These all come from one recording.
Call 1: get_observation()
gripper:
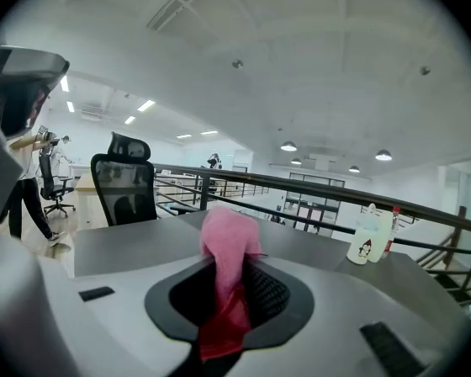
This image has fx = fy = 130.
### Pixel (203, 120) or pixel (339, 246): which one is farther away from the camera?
Pixel (203, 120)

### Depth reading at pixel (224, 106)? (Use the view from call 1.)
Around 3.1 m

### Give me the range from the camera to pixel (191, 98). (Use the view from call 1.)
Around 2.3 m

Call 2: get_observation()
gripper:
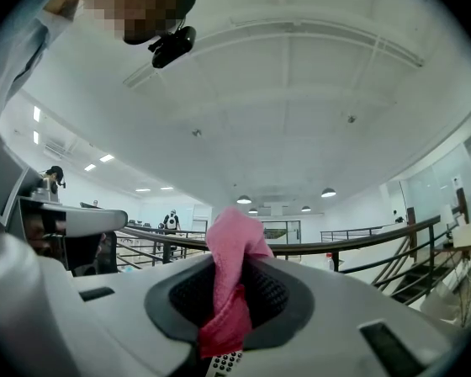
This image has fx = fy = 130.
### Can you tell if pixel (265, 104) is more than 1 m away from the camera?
Yes

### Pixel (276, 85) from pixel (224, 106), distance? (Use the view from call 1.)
Around 1.5 m

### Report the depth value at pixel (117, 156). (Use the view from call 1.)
Around 0.6 m

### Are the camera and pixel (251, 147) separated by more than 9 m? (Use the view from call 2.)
No

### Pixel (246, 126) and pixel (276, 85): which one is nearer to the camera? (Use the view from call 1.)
Pixel (276, 85)

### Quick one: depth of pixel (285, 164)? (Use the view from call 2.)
Around 4.4 m

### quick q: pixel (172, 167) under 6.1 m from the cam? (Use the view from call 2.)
Yes

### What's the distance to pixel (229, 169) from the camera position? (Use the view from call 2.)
Around 5.0 m

